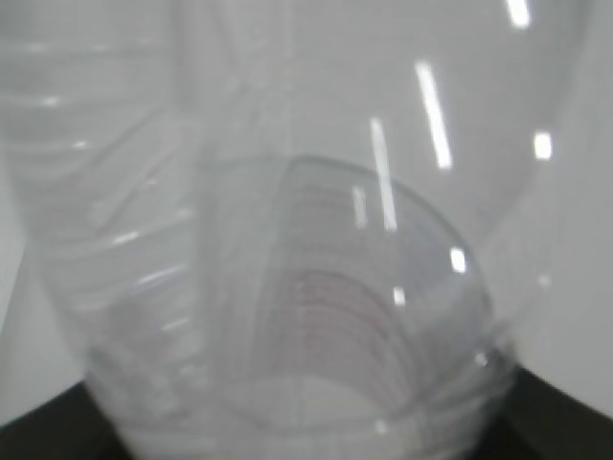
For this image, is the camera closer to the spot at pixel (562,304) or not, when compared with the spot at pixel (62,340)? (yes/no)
Yes.
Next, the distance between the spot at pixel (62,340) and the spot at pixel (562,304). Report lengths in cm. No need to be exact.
38 centimeters.
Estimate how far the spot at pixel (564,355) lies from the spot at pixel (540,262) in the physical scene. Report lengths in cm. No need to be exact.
6 centimeters.
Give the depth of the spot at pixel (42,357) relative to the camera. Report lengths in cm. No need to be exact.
38 centimeters.
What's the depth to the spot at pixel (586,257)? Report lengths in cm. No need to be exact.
32 centimeters.
